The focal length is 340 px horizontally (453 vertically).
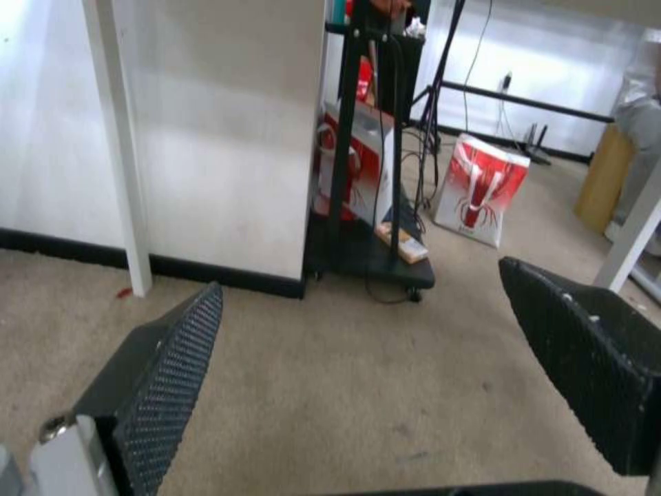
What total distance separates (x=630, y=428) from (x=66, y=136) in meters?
1.073

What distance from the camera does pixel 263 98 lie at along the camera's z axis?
0.786 m

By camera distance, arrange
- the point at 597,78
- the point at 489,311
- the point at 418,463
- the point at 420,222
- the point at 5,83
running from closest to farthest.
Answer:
the point at 418,463 → the point at 5,83 → the point at 489,311 → the point at 420,222 → the point at 597,78

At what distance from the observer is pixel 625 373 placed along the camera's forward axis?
6.7 centimetres

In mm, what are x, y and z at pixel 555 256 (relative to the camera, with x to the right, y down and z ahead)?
(1018, 10, 1510)

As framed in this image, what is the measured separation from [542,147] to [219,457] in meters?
3.218

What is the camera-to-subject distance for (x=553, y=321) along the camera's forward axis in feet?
0.291

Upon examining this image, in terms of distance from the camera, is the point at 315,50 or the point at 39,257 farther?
the point at 39,257

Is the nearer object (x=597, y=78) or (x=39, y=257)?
(x=39, y=257)

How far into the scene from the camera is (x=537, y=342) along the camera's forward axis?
95mm

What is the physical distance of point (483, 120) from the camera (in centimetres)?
281.2

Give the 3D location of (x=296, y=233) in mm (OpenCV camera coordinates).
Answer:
(-97, -42, 925)

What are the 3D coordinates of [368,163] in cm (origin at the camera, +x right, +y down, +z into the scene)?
(11.2, -20.7, 102.9)

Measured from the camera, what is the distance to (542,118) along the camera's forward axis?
109.83 inches

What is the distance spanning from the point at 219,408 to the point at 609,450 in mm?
730

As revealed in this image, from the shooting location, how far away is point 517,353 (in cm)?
98.9

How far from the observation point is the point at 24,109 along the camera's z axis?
2.596ft

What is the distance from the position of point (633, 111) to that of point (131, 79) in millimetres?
2138

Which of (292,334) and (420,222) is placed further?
(420,222)

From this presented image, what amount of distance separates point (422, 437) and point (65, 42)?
103.9 centimetres

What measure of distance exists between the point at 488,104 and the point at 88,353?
294.2 cm

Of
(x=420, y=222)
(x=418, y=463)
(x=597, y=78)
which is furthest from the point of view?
(x=597, y=78)

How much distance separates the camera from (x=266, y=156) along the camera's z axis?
841 mm
